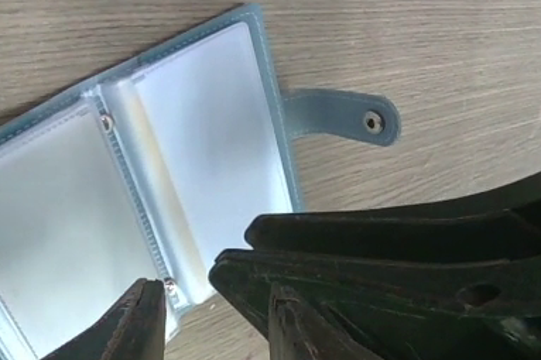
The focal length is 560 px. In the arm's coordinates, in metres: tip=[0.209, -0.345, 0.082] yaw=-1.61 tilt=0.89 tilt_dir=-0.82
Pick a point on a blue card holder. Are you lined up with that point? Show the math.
Blue card holder: pixel (139, 172)
Where the gripper would land if lowered vertically: (105, 245)
Gap right in the picture: about 0.014 m
Gap up in the picture: about 0.024 m
Picture right, in the arm's axes = (cos(yaw), sin(yaw)) = (cos(-1.61), sin(-1.61)) = (-0.039, -0.999)
Picture up, in the arm's axes = (-sin(yaw), cos(yaw)) = (0.999, -0.039)
Move = gap right * picture right + gap up * picture up = 0.014 * (-0.039, -0.999) + 0.024 * (0.999, -0.039) = (0.023, -0.015) m
Target = tip + move = (0.209, -0.345) + (0.023, -0.015) = (0.232, -0.360) m
Distance to move = sqrt(0.023^2 + (-0.015)^2) = 0.027 m
Lined up (within 0.02 m)? 0.027 >= 0.02, so no
